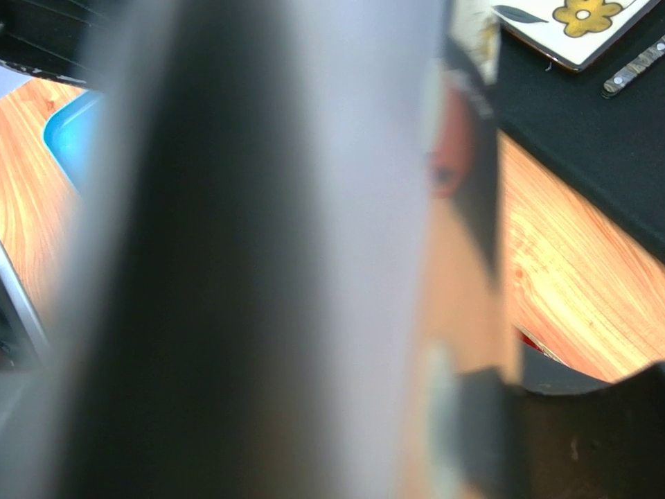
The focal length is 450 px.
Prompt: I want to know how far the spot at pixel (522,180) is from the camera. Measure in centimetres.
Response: about 30.8cm

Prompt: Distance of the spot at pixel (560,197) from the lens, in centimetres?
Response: about 29.9cm

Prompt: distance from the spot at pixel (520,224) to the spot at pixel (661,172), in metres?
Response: about 0.099m

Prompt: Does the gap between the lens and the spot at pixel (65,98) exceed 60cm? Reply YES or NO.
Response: NO

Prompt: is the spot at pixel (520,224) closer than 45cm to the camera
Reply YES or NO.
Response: YES

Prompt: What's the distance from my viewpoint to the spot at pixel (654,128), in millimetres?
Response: about 294mm

